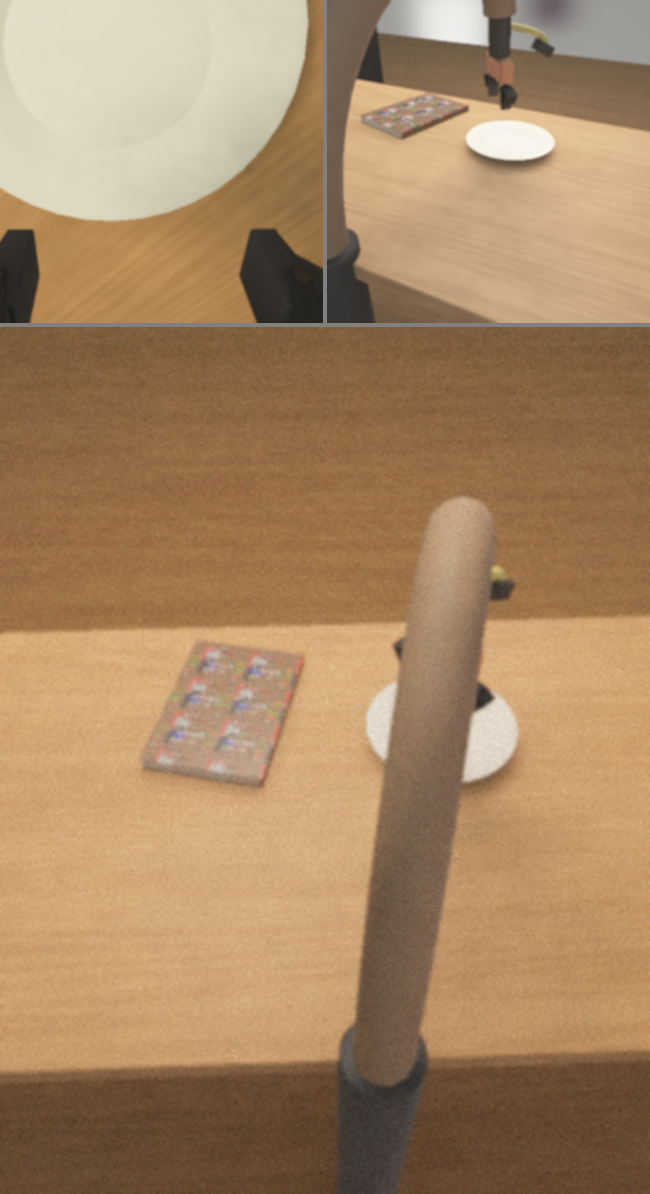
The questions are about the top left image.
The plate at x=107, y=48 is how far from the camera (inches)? The depth is 8.0 in.
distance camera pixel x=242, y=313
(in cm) 32.2 cm.
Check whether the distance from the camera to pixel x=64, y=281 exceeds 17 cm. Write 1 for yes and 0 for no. 1
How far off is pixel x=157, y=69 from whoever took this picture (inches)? The camera is 8.3 in from pixel x=157, y=69.
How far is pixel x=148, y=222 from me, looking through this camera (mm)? It's roughly 269 mm from the lens.
